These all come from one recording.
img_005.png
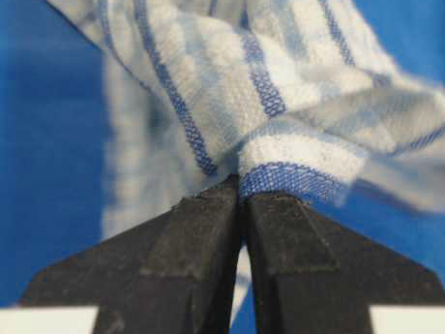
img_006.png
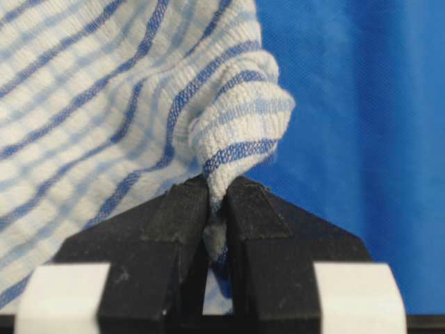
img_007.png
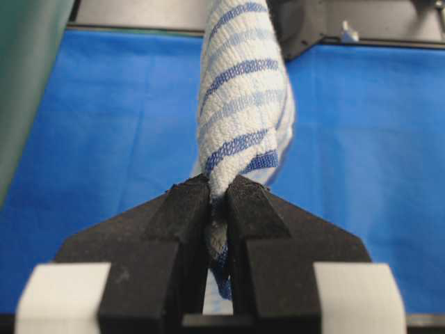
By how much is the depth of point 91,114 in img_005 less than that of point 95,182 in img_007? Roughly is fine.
34 centimetres.
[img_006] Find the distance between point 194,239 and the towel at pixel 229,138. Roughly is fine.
4 centimetres.
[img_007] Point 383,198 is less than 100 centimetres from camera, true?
Yep.
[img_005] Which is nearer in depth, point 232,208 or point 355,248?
Point 355,248.
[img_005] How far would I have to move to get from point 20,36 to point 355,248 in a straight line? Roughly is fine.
24 centimetres.
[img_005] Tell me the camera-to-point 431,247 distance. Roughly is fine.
27 centimetres.
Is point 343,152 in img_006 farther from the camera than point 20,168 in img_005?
Nope.
